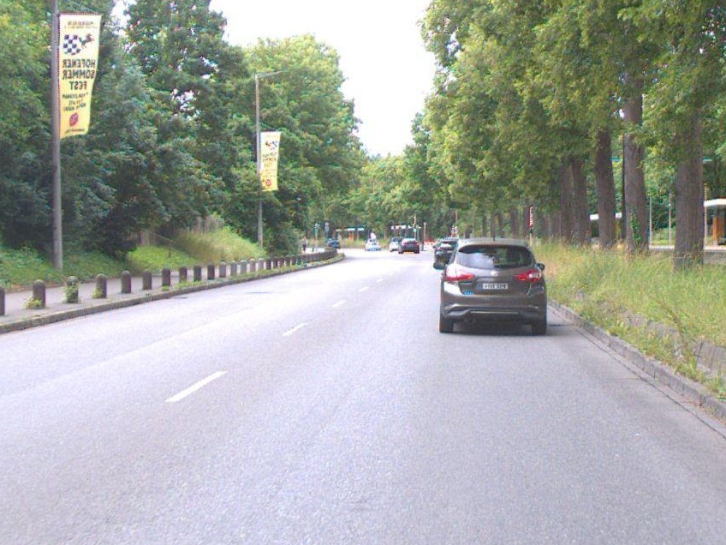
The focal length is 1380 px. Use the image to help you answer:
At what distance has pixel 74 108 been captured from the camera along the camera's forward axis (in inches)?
1691

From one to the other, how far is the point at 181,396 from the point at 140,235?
161 ft

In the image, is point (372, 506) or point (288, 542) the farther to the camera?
point (372, 506)

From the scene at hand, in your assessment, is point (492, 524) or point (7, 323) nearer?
point (492, 524)

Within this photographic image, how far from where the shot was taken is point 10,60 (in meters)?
41.2

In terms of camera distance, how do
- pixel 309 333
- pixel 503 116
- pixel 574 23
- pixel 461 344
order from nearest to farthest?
1. pixel 461 344
2. pixel 309 333
3. pixel 574 23
4. pixel 503 116

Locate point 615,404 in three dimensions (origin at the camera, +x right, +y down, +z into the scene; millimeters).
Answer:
(2368, 1178, 12816)

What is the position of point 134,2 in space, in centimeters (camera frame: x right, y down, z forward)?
(-1064, -1207, 6560)

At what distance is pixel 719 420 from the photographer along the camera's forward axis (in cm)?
1167

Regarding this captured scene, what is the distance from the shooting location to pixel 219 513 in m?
7.87

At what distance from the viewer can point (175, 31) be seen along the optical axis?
64788mm

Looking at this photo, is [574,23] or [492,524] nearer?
[492,524]

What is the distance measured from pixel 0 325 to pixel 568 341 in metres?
9.89

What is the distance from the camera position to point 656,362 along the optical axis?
52.6 ft

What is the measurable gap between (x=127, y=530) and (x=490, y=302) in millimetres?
14497

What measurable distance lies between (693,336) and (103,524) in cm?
844

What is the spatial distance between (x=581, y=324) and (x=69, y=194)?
913 inches

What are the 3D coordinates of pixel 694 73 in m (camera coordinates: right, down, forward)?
(4.94, -2.83, 20.24)

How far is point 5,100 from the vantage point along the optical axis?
4093 centimetres

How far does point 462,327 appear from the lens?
78.3ft

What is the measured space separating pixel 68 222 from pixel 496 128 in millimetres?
13873

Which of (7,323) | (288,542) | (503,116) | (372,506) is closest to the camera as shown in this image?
(288,542)

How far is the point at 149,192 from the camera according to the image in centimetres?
5146
